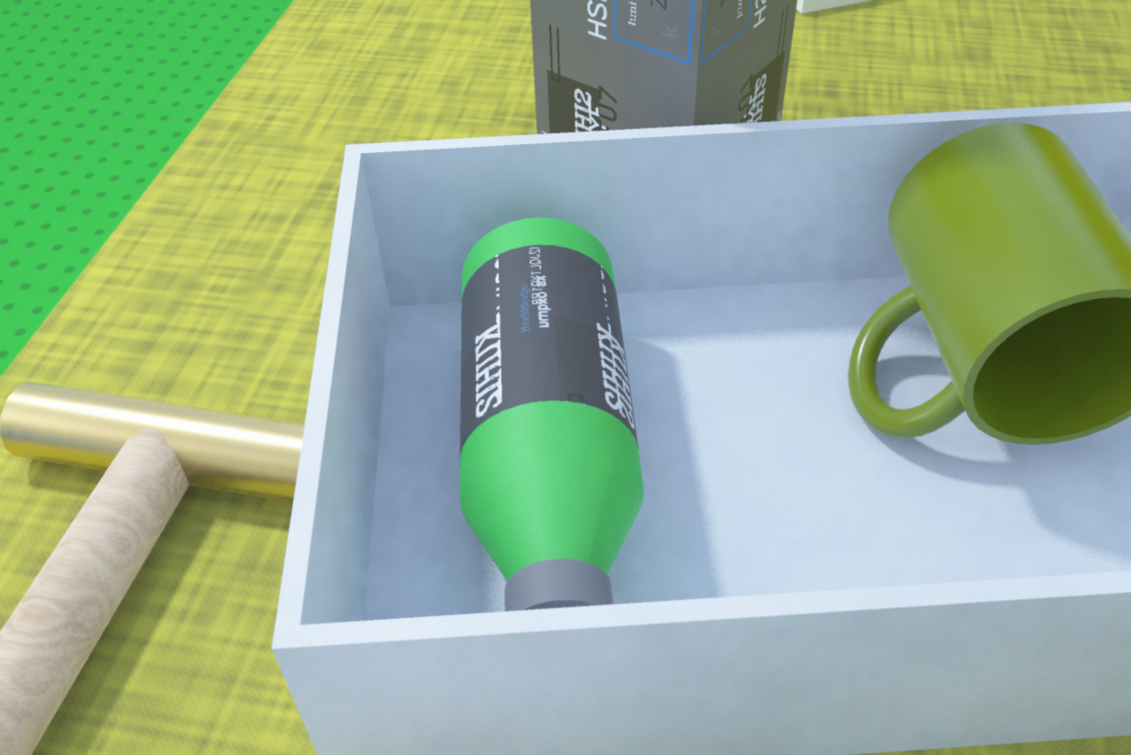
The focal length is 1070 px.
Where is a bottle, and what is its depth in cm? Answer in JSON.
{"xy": [546, 414], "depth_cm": 30.8}
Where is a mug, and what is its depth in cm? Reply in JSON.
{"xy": [996, 271], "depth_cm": 31.8}
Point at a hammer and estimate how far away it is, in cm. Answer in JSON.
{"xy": [115, 520], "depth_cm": 32.9}
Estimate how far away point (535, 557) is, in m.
0.293
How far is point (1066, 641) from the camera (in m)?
0.258
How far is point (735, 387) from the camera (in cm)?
39.0
